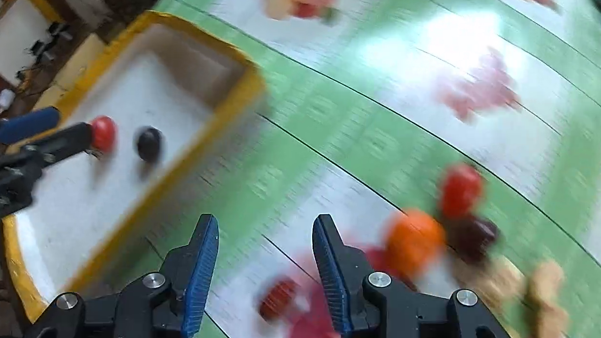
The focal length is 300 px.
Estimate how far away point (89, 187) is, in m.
0.261
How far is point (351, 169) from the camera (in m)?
0.195
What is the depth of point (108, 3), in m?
1.366
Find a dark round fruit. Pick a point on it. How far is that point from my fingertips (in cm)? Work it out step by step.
Where the fingertips would meet: pixel (263, 229), depth: about 12.9 cm
Dark round fruit: pixel (149, 141), depth: about 23.6 cm
Forward = object depth - fingertip depth = 23.6 - 12.9 = 10.7 cm
Right of the fingertips: about -9.3 cm
Down from the fingertips: about -4.1 cm
Total distance = sqrt(forward^2 + right^2 + down^2) = sqrt(10.7^2 + (-9.3)^2 + (-4.1)^2) = 14.8 cm
